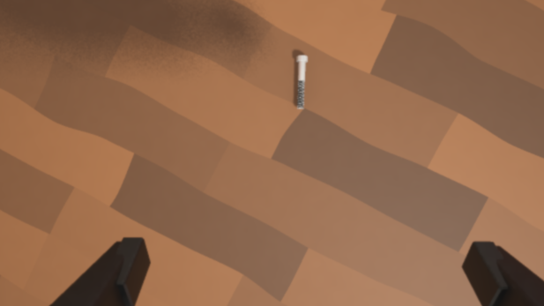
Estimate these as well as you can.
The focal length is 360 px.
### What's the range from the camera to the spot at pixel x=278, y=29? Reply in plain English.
About 25.8 centimeters.

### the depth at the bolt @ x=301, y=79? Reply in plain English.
Roughly 25.1 centimeters.

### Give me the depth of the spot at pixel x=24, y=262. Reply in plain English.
It's roughly 27.5 centimeters from the lens.

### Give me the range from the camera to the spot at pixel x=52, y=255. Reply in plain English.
Close to 27.3 centimeters.

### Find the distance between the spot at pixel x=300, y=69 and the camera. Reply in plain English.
25.1 centimeters from the camera.

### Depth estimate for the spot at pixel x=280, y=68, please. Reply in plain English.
It's roughly 25.8 centimeters from the lens.

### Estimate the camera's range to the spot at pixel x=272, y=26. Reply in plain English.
The camera is 25.8 centimeters from the spot at pixel x=272, y=26.

